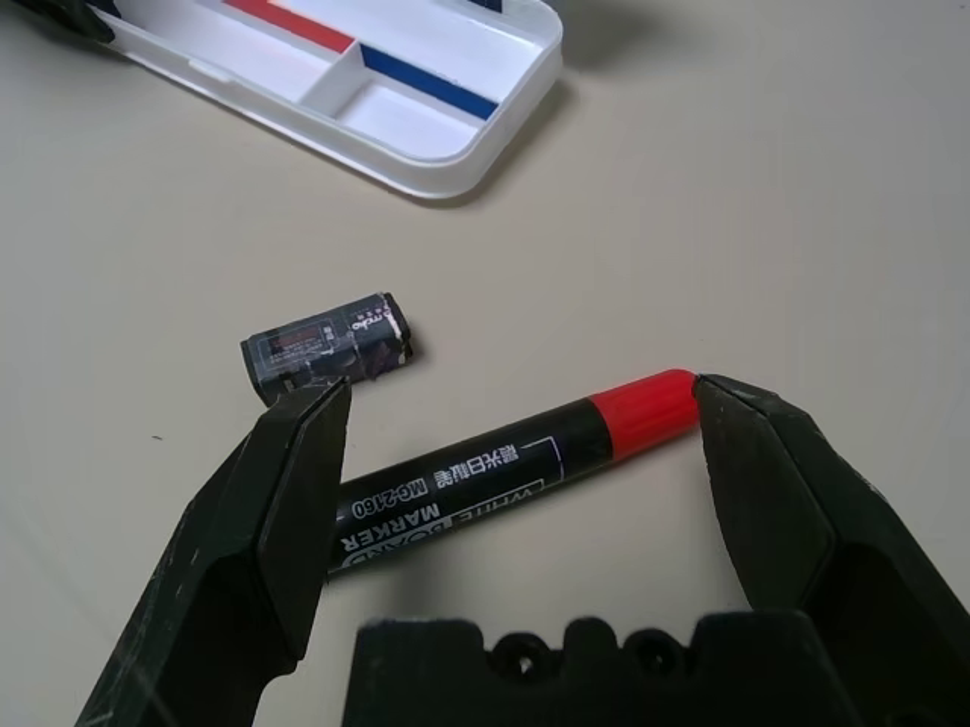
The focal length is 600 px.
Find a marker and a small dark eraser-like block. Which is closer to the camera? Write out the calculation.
Marker: pixel (405, 503), depth ~ 13.4 cm
Small dark eraser-like block: pixel (358, 340), depth ~ 15.5 cm
Comparison: 13.4 < 15.5
Closer to the camera: marker
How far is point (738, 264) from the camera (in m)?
0.192
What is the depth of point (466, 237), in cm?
19.2
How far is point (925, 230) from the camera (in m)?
0.203
